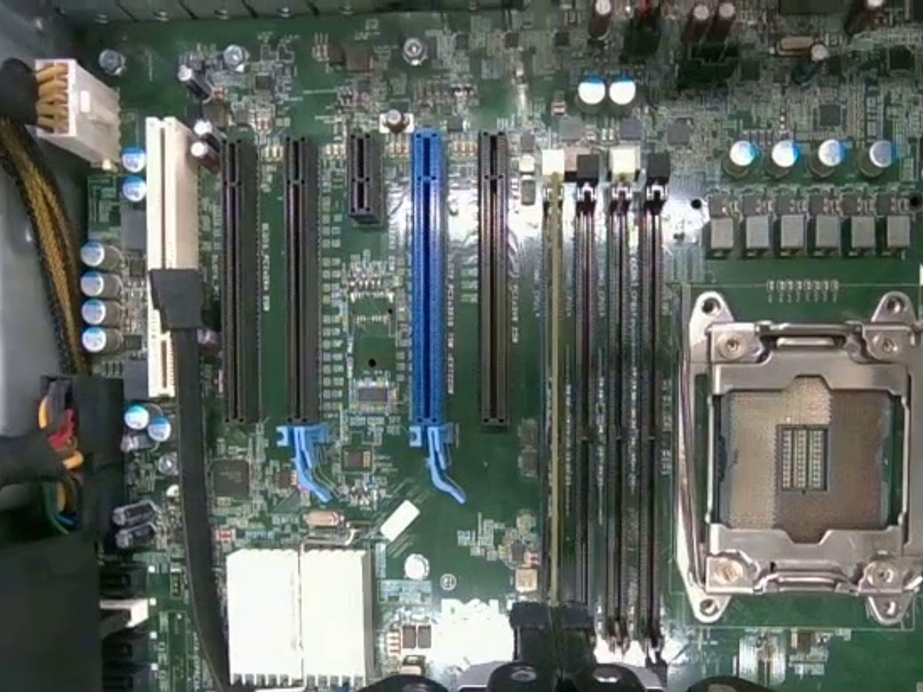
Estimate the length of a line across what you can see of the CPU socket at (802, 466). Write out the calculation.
Physical span ≈ 8.2 cm
Endpoints: (802, 324), (802, 591)
Span in pixels = 591 − 324 = 267 px
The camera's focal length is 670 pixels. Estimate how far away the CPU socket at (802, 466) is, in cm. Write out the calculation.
Depth = focal length × physical span ÷ span in pixels = 670 × 8.2 ÷ 267 = 20.6 cm
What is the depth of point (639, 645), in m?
0.206
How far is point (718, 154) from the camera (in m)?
0.205
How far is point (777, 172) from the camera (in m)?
0.201
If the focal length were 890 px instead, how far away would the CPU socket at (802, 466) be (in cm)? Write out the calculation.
Depth = focal length × physical span ÷ span in pixels = 890 × 8.2 ÷ 267 = 27.3 cm
